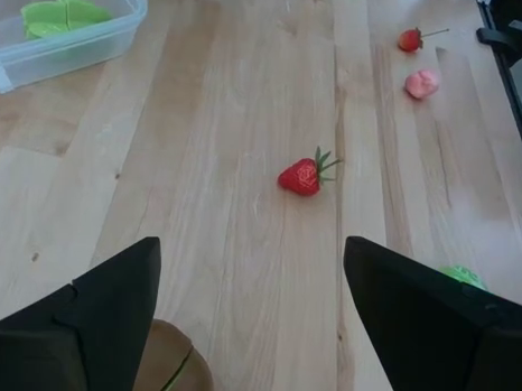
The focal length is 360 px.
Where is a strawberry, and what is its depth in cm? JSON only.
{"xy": [301, 178], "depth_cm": 29.9}
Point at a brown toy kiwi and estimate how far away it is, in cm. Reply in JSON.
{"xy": [174, 370], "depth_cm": 19.7}
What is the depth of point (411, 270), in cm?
8.1
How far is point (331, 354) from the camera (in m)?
0.261
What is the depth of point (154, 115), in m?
0.328
